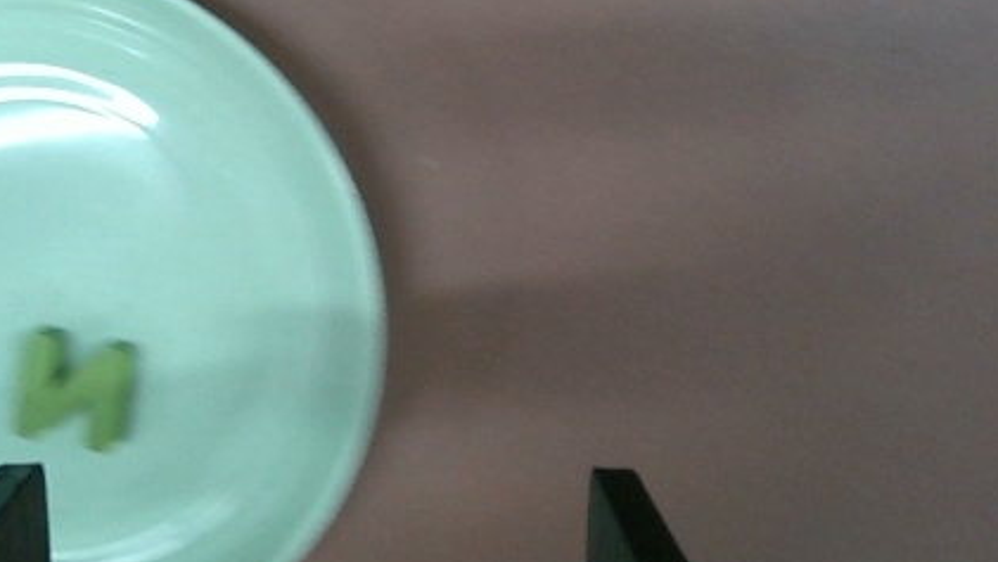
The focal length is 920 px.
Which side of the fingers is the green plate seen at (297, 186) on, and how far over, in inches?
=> Left 0.4 in.
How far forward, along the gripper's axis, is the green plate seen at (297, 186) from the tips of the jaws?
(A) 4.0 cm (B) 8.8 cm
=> B
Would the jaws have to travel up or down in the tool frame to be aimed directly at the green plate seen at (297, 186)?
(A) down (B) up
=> B
